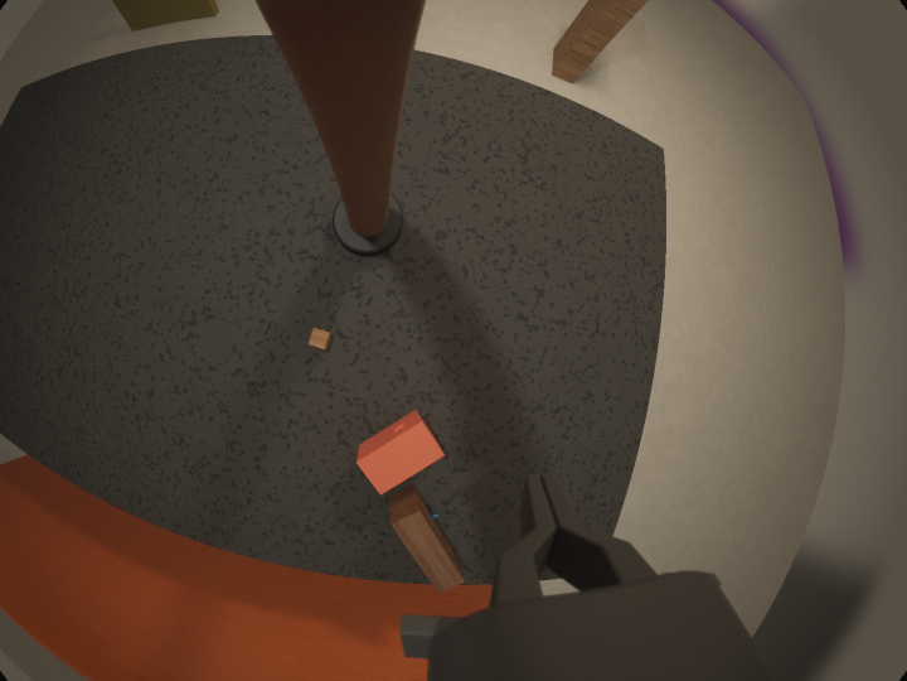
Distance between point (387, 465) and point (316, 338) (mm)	168
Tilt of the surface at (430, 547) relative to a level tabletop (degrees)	0
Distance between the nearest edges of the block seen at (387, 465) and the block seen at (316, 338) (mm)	124
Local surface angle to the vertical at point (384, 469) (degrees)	90
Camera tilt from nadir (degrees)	12
